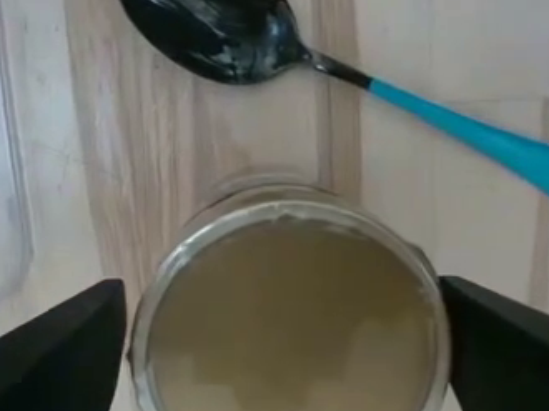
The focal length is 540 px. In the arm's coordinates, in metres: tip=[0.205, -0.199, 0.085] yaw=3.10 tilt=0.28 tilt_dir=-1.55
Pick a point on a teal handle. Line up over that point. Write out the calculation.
Teal handle: pixel (508, 148)
Spot straight below the gripper: (287, 302)
Error right in the image ≈ 0.089 m
Error up in the image ≈ 0.035 m
Image right, in the arm's axes = (cos(yaw), sin(yaw)) = (cos(3.10), sin(3.10)) = (-0.999, 0.042)
Image up, in the arm's axes = (-sin(yaw), cos(yaw)) = (-0.042, -0.999)
Move = error right × image right + error up × image up = 0.089 × (-0.999, 0.042) + 0.035 × (-0.042, -0.999) = (-0.090, -0.031) m
Target = tip + move = (0.205, -0.199) + (-0.090, -0.031) = (0.115, -0.230) m
Length of the move = √((-0.090)² + (-0.031)²) = 0.095 m
Lined up already (within 0.02 m)? 0.095 ≥ 0.02, so no
